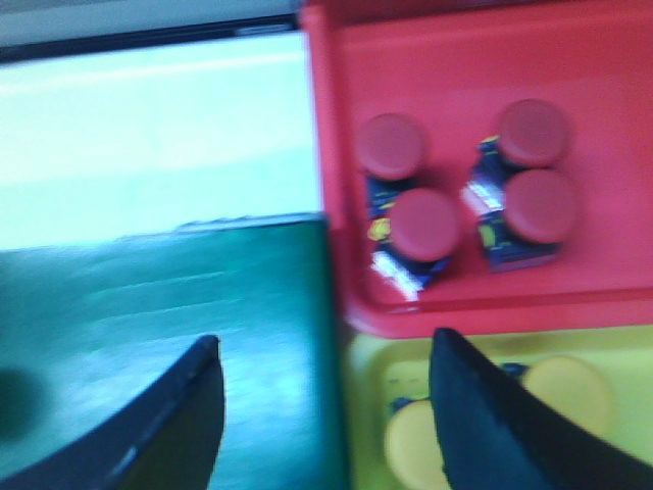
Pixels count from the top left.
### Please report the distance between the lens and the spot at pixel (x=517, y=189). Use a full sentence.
From where the picture was taken, the spot at pixel (x=517, y=189) is about 24.8 centimetres away.

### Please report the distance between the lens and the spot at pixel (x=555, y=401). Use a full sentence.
From where the picture was taken, the spot at pixel (x=555, y=401) is about 22.0 centimetres away.

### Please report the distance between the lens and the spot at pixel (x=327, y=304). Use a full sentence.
From where the picture was taken, the spot at pixel (x=327, y=304) is about 25.0 centimetres away.

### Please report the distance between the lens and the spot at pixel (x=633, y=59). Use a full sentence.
From where the picture was taken, the spot at pixel (x=633, y=59) is about 34.9 centimetres away.

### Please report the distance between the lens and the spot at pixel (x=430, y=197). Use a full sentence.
From where the picture was taken, the spot at pixel (x=430, y=197) is about 24.9 centimetres away.

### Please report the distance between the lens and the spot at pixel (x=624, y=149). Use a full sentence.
From where the picture was taken, the spot at pixel (x=624, y=149) is about 33.0 centimetres away.

